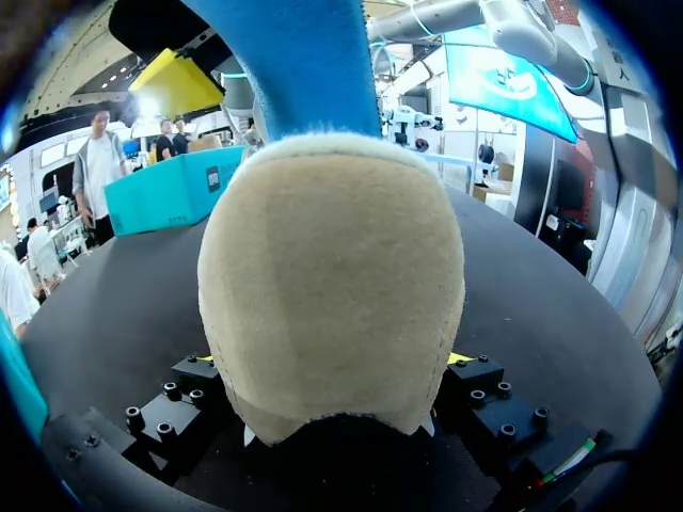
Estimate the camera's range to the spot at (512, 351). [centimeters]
The spot at (512, 351) sits 12.1 cm from the camera.
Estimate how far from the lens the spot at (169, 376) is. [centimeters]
The spot at (169, 376) lies at roughly 10.8 cm from the camera.
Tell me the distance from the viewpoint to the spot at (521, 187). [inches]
From where the picture was taken, the spot at (521, 187) is about 51.6 in away.
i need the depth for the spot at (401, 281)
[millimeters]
Along the camera's viewing axis, the spot at (401, 281) is 43 mm out.
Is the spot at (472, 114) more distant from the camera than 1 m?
Yes
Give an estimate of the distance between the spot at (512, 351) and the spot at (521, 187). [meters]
As the crow flies, the spot at (512, 351) to the spot at (521, 187) is 1.915 m.
